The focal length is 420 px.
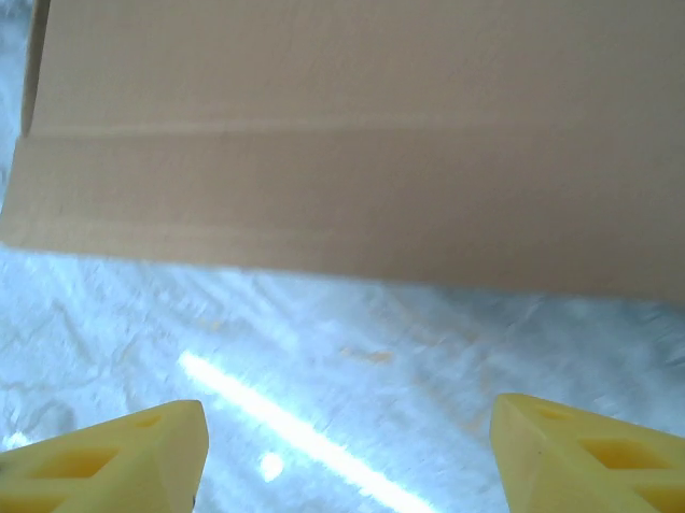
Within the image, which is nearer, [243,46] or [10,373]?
[243,46]

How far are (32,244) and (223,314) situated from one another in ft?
0.273

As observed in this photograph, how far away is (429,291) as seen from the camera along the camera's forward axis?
180 mm

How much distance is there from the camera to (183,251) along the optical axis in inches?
5.84

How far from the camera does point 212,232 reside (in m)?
0.146

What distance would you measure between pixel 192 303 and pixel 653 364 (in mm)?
201

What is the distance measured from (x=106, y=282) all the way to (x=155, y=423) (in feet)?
0.574

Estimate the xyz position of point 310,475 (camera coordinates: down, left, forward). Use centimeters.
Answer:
(9.9, 1.4, 18.8)

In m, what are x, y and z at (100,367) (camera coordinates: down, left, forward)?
(0.059, 0.129, 0.223)

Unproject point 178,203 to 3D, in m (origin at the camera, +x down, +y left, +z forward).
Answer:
(-0.019, 0.059, 0.150)

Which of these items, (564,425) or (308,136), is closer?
(564,425)

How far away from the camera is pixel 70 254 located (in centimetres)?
16.3

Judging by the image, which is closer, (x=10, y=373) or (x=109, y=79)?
(x=109, y=79)

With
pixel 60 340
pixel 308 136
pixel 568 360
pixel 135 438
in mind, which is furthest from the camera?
pixel 60 340

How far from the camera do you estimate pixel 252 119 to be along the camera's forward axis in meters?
0.145

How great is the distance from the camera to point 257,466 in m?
0.195

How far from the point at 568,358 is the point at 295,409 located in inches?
4.63

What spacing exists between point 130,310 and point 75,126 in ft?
0.316

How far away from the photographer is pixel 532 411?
0.080m

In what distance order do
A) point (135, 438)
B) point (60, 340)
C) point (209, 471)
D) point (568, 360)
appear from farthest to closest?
point (60, 340)
point (209, 471)
point (568, 360)
point (135, 438)

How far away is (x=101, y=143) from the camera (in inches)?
6.41

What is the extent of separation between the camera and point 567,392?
0.163m

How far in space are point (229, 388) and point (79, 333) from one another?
0.315 feet
